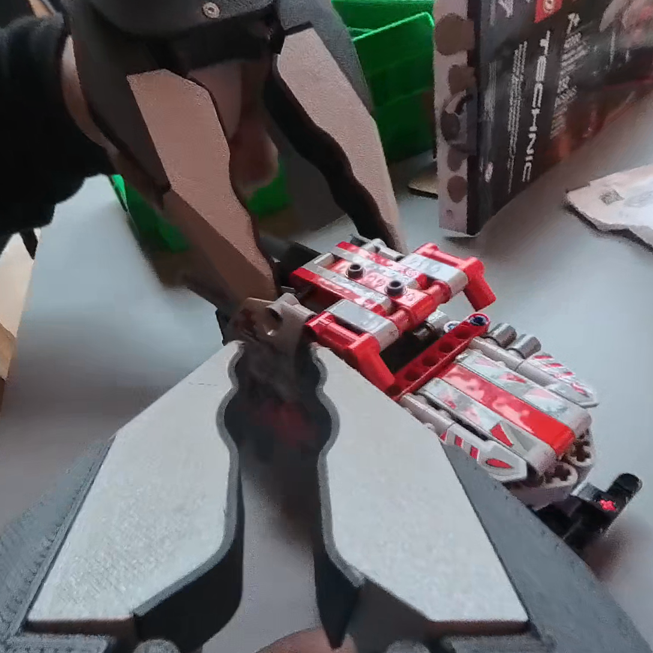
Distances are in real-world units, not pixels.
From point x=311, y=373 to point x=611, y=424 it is fifteen centimetres.
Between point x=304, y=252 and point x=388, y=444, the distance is eleven centimetres.
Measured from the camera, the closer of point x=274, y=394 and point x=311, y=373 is point x=311, y=373.
